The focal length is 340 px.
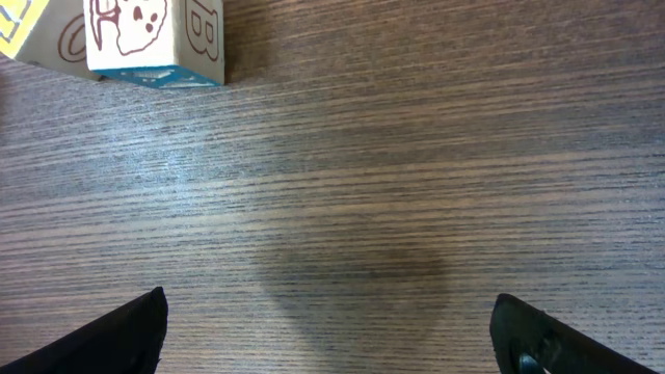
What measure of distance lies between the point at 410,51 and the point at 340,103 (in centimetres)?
2.9

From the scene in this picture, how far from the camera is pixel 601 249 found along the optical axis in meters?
0.107

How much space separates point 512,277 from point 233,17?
132 millimetres

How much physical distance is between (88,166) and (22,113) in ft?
0.121

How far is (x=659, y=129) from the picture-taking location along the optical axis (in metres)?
0.101

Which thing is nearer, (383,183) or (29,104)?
(383,183)

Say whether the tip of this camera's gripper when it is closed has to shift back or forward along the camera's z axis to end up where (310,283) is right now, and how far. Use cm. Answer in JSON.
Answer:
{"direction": "forward", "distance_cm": 2.8}

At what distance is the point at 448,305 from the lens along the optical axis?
0.380 ft

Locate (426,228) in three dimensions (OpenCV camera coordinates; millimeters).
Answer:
(33, 14, 115)

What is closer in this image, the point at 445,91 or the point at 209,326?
the point at 445,91

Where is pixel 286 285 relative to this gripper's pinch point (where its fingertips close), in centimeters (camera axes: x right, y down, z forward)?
(-1.6, 0.2, 3.0)

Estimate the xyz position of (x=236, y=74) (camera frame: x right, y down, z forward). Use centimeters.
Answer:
(-3.4, -4.0, 12.1)

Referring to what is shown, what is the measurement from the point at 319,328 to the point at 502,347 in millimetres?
62

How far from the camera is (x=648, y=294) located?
0.346 feet

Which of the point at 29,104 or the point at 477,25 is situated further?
the point at 29,104

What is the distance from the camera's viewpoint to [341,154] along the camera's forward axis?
118 mm

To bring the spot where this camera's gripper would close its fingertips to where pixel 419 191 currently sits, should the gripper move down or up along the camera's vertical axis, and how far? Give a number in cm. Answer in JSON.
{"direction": "up", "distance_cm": 3.3}

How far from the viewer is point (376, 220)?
11.8cm

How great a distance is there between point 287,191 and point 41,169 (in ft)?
0.348

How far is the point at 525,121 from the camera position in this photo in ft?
0.352

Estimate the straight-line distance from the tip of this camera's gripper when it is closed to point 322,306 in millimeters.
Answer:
30

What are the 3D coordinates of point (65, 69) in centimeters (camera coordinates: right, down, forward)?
(-8.9, -3.9, 11.2)

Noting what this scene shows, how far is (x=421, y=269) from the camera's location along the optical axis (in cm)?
11.6

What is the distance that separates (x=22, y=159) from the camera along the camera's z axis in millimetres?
139

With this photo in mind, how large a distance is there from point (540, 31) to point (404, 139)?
5.3 cm
